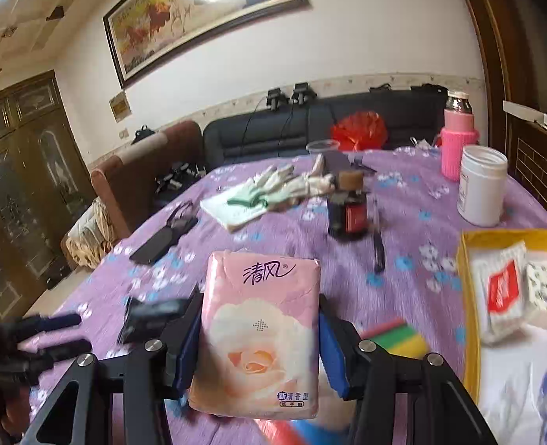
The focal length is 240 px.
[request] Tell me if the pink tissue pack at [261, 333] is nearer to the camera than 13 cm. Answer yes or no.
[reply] yes
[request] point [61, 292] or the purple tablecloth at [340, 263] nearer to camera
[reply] the purple tablecloth at [340, 263]
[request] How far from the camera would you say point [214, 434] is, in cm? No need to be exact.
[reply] 14 cm
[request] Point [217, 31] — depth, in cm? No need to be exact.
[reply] 137 cm
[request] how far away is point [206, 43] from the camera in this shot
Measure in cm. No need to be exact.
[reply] 145 cm
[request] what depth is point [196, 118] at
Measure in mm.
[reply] 1856 mm
